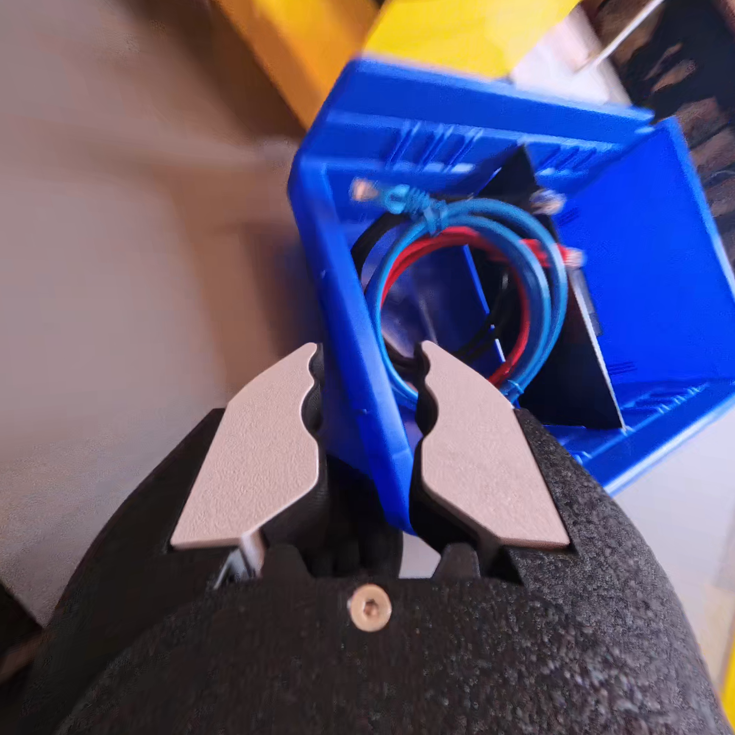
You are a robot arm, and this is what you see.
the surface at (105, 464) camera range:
17 centimeters
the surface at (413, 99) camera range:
16 centimeters
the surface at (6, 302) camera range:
16 centimeters
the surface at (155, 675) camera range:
4 centimeters
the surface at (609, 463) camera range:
17 centimeters
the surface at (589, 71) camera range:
43 centimeters
